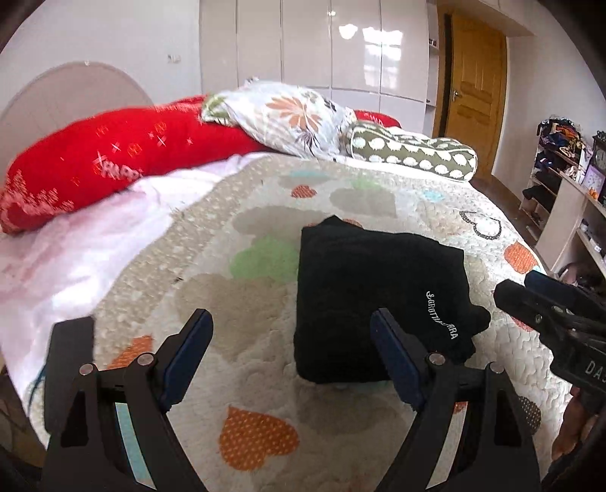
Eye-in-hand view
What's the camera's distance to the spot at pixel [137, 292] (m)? 0.25m
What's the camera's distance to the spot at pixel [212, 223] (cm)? 37cm
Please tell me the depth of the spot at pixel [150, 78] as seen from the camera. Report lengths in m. 1.20m
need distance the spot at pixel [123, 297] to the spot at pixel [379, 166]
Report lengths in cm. 63cm
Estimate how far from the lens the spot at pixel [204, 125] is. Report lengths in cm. 56cm
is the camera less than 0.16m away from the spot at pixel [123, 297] no
